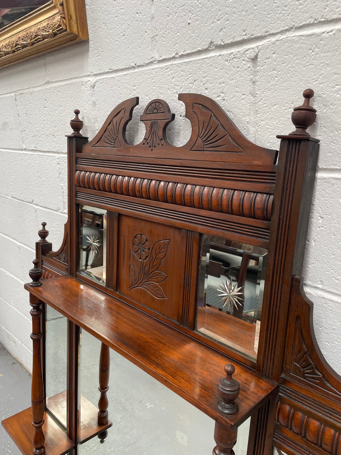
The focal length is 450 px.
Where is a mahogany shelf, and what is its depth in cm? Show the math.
Location: (155, 348)
Edge pixels: (26, 284), (257, 406)
Apparent size = sqrt((257 - 26)^2 + (406 - 284)^2) = 261 px
Actual size ≈ 47.8 cm
Distance from the camera = focal length * actual size / apparent size = 450 * 47.8 / 261 = 82.4 cm
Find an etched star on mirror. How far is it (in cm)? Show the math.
Location: (230, 294)
Edge pixels: (225, 278), (237, 309)
Apparent size = sqrt((237 - 225)^2 + (309 - 278)^2) = 33 px
Actual size ≈ 5.9 cm
Distance from the camera = focal length * actual size / apparent size = 450 * 5.9 / 33 = 80.5 cm
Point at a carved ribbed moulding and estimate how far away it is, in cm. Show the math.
Location: (181, 193)
Edge pixels: (74, 177), (271, 207)
Apparent size = sqrt((271 - 74)^2 + (207 - 177)^2) = 199 px
Actual size ≈ 36.9 cm
Distance from the camera = focal length * actual size / apparent size = 450 * 36.9 / 199 = 83.4 cm
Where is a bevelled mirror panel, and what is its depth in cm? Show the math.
Location: (56, 365)
Edge pixels: (54, 309), (64, 428)
Apparent size = sqrt((64 - 54)^2 + (428 - 309)^2) = 119 px
Actual size ≈ 32.0 cm
Distance from the camera = focal length * actual size / apparent size = 450 * 32.0 / 119 = 121.0 cm
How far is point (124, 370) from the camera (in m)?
1.050
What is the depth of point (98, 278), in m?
1.088
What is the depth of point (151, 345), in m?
0.828
